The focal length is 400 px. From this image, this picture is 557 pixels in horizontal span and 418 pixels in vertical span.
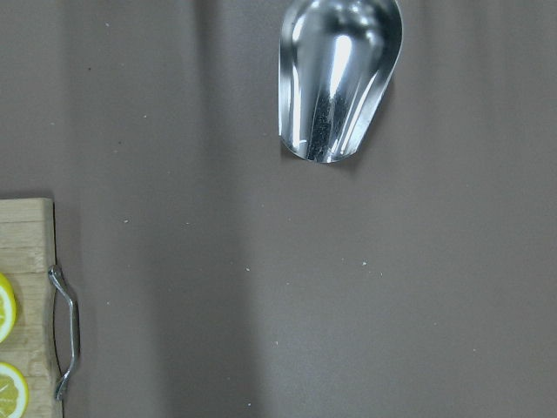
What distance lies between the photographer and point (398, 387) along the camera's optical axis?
35.4cm

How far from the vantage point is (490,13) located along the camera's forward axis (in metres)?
0.35

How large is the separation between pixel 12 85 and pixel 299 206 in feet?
0.94

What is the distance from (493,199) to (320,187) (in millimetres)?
151

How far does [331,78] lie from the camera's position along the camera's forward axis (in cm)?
33.2

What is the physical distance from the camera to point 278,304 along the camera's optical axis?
0.36 meters

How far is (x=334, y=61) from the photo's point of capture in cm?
33.0

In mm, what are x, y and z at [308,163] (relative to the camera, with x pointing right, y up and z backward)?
(26, 40, -359)

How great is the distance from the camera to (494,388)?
350 millimetres

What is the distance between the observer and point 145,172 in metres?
0.36

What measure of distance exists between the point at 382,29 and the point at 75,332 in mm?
371

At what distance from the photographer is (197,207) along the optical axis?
362 mm

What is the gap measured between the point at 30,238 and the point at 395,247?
320 mm

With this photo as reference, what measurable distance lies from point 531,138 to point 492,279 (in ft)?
0.42

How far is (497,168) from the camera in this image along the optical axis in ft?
1.16

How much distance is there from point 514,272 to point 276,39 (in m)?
0.29

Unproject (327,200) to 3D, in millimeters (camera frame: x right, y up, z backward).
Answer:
(43, 6, -358)

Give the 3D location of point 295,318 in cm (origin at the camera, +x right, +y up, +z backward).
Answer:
(1.4, -9.8, -35.8)
